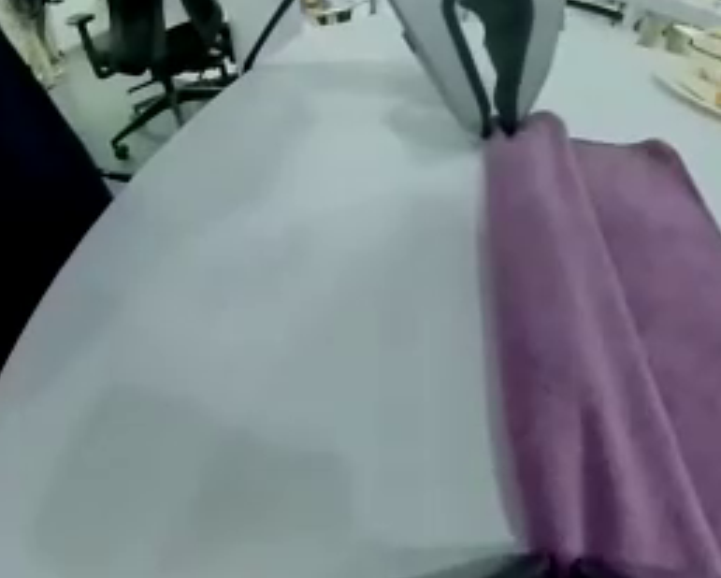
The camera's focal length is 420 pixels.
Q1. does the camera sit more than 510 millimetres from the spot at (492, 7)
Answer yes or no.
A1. No.

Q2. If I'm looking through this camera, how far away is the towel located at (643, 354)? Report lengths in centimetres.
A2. 13.4 centimetres.

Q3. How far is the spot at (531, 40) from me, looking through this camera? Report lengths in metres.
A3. 0.215 metres.

